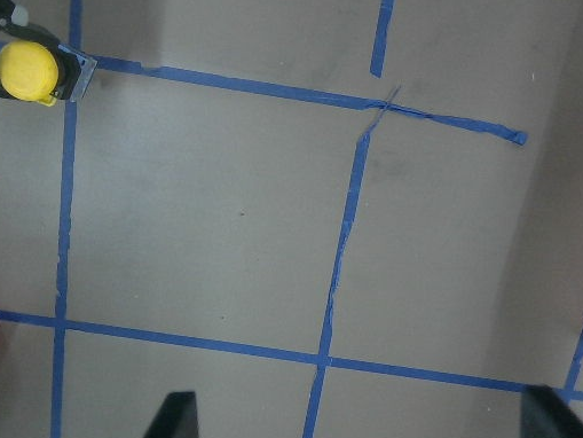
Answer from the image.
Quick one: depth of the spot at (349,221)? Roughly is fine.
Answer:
Somewhere near 18 inches.
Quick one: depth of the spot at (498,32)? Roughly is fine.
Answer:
Somewhere near 16 inches.
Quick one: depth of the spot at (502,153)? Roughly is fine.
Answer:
Somewhere near 17 inches.
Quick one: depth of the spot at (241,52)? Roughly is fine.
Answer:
Somewhere near 17 inches.
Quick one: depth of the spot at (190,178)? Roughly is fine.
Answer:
Somewhere near 18 inches.
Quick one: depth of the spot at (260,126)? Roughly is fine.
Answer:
Somewhere near 17 inches.
